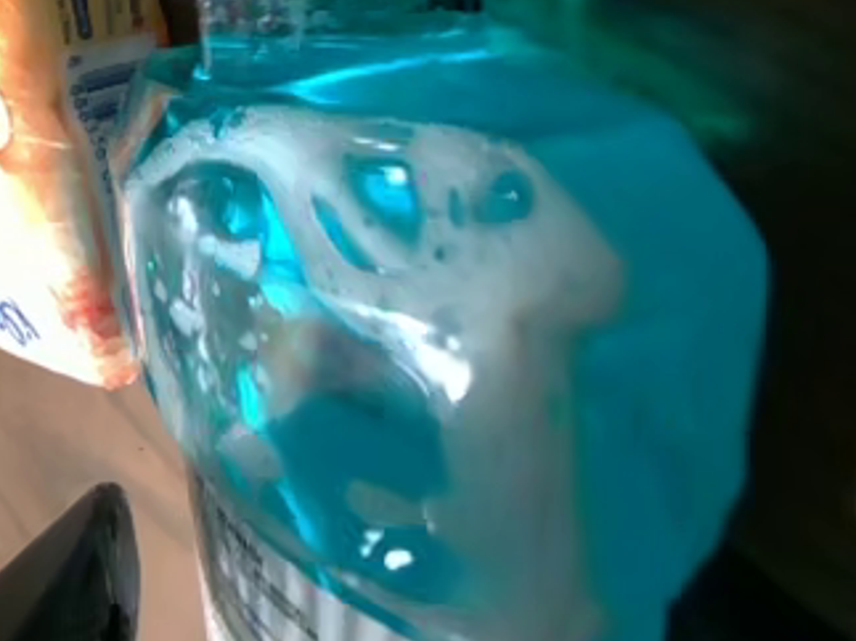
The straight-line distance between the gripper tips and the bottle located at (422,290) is 4.8 cm.
